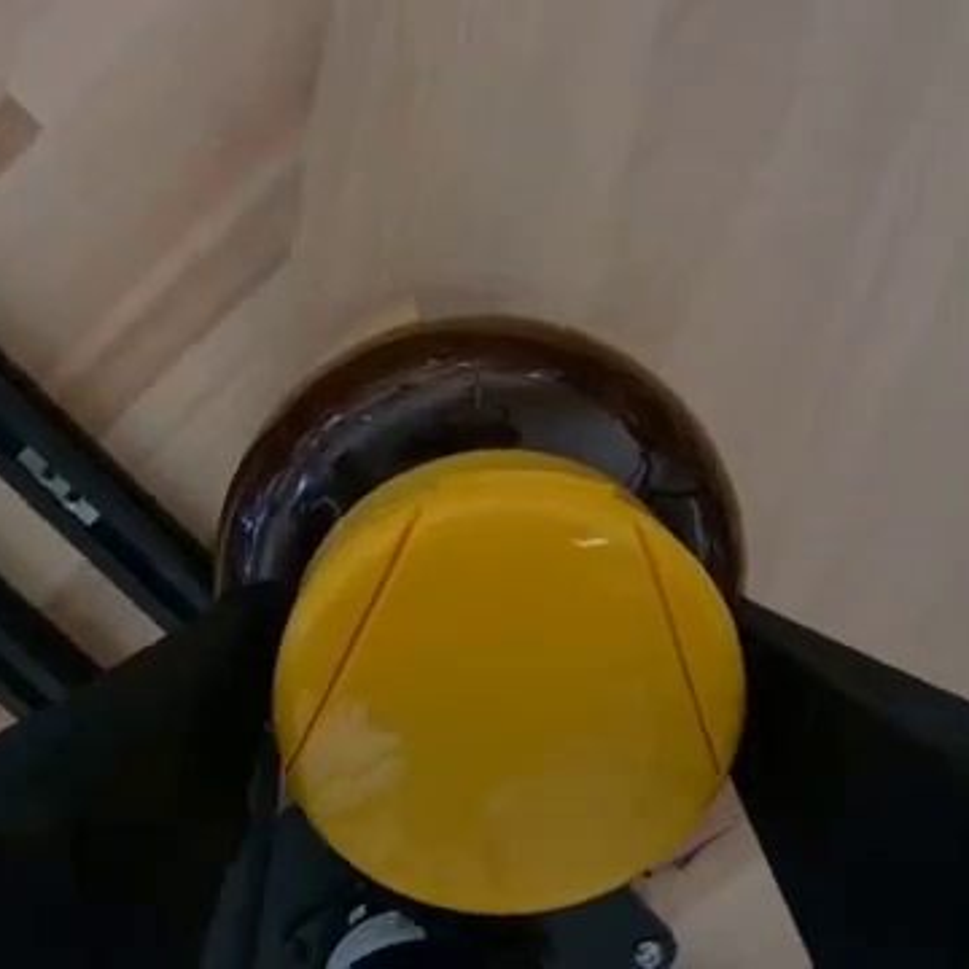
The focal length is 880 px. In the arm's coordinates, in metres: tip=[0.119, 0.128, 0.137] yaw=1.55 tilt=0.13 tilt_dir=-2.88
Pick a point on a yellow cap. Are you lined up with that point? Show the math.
Yellow cap: pixel (510, 687)
Spot straight below the gripper: (501, 643)
Error right in the image: about 0.000 m
Error up in the image: about 0.006 m (measured in the arm's xy plane; from this camera angle, the point appears below the landing spot)
Image right, in the arm's axes = (cos(yaw), sin(yaw)) = (cos(1.55), sin(1.55)) = (0.021, 1.000)
Image up, in the arm's axes = (-sin(yaw), cos(yaw)) = (-1.000, 0.021)
Move = error right * image right + error up * image up = 0.000 * (0.021, 1.000) + 0.006 * (-1.000, 0.021) = (-0.006, 0.000) m
Target = tip + move = (0.119, 0.128) + (-0.006, 0.000) = (0.113, 0.128) m
Length of the move = sqrt((-0.006)^2 + 0.000^2) = 0.006 m
Lined up (within 0.02 m)? 0.006 < 0.02, so yes
